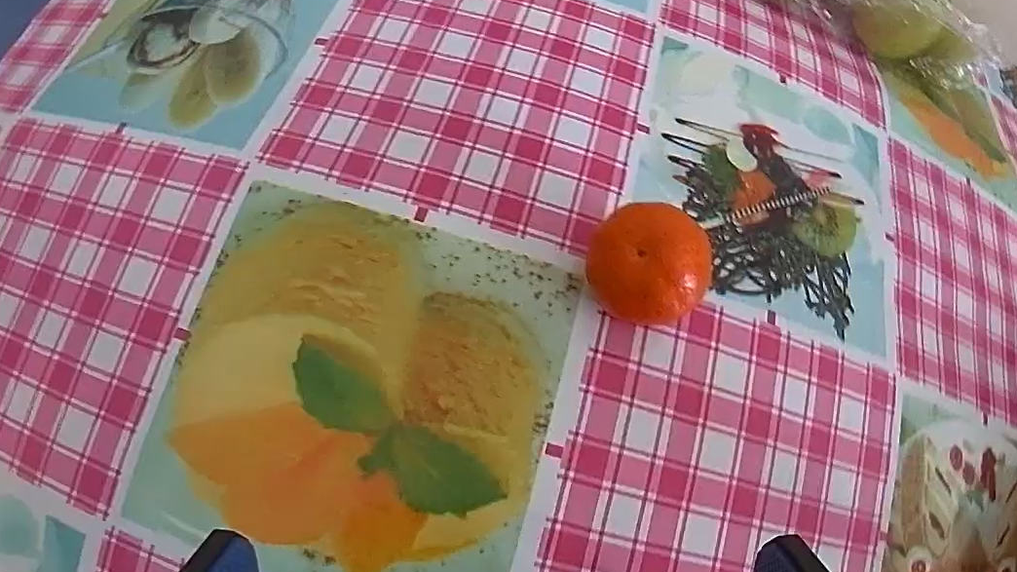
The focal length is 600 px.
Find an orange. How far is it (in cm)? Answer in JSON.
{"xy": [649, 256], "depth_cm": 16.1}
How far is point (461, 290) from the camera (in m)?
0.181
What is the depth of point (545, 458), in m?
0.170
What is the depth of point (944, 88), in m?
0.239
